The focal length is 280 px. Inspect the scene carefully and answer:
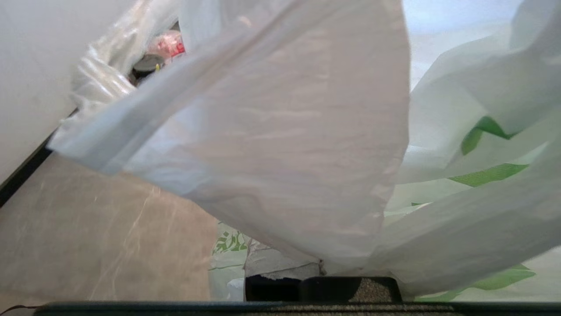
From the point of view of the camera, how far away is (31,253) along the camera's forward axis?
773 mm

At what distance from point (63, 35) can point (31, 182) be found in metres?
0.55

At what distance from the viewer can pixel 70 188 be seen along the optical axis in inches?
36.25

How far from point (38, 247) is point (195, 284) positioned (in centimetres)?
47.6

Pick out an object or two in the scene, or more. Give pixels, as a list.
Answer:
- trash bag [289,131]

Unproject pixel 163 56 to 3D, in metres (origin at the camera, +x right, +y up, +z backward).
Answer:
(-0.550, 0.466, -1.298)

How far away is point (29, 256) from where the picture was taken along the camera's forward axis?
30.14 inches

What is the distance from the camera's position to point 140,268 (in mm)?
740

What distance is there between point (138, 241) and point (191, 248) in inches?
6.16

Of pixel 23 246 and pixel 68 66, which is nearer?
pixel 23 246

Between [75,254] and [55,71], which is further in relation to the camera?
[55,71]

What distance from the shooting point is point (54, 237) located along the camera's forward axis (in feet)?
2.64

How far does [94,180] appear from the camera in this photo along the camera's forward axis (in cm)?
94.3

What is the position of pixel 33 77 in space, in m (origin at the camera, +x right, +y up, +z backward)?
(-0.849, 0.272, -0.957)

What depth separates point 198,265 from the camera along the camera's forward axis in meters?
0.74

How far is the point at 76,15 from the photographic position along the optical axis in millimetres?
1086

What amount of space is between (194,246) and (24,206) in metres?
0.58
